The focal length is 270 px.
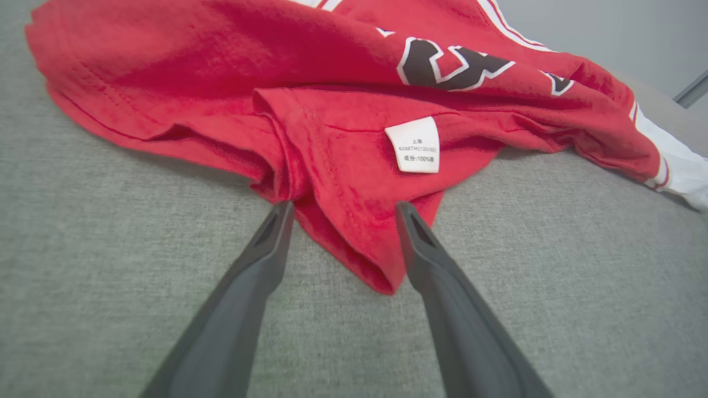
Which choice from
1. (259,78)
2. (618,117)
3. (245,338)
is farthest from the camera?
(618,117)

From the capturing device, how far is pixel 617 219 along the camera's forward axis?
16.4 cm

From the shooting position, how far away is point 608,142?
178 mm

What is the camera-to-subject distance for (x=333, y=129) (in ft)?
0.451

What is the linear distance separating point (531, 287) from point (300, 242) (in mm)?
109

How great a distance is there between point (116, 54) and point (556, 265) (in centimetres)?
23.6

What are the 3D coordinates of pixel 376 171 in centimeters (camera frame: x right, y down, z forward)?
(1.1, -0.9, 13.1)

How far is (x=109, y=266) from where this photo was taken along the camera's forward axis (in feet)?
0.307

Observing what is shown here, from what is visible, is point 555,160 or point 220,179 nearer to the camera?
point 220,179

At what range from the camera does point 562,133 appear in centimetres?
18.3

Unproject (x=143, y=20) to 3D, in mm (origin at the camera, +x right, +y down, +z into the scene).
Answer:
(-100, -81, 124)

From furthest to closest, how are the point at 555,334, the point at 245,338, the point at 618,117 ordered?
the point at 618,117, the point at 555,334, the point at 245,338

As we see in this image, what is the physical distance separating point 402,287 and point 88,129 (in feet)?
0.518

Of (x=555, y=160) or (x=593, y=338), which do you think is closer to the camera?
(x=593, y=338)

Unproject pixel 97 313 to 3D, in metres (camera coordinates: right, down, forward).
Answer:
(-0.085, 0.041, 0.085)

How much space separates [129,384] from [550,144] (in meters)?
0.248

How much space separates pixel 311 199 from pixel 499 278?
94 millimetres

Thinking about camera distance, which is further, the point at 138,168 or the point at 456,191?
the point at 456,191

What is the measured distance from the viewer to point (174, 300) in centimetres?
9.3

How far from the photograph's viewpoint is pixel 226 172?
125 mm

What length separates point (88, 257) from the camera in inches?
3.68

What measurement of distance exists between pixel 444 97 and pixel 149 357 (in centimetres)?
18.3

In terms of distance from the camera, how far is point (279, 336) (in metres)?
0.094
